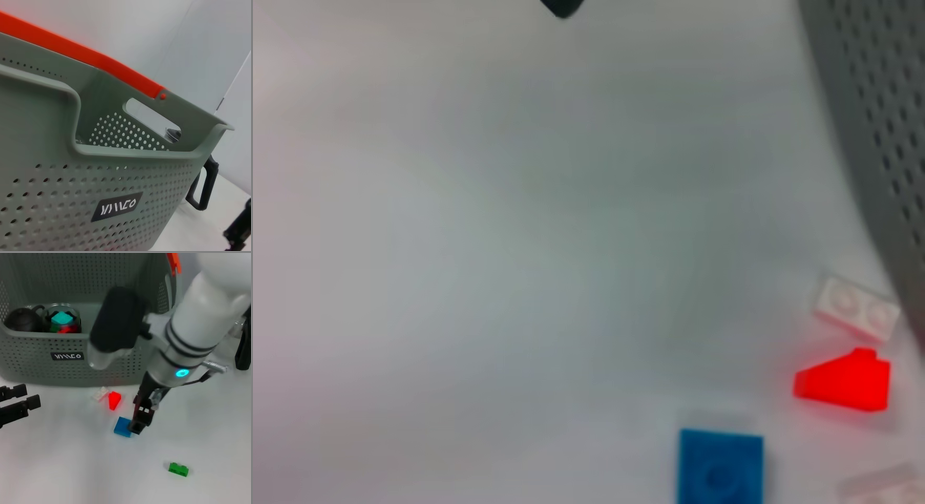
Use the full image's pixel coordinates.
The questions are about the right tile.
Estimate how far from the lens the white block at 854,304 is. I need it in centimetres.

Close to 28 cm.

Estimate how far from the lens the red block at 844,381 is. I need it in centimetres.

Close to 26 cm.

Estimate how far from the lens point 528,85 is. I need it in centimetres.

Close to 30 cm.

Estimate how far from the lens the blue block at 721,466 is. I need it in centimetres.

Close to 26 cm.

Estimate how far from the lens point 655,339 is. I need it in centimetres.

Close to 27 cm.

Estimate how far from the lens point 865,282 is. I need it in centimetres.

Close to 28 cm.

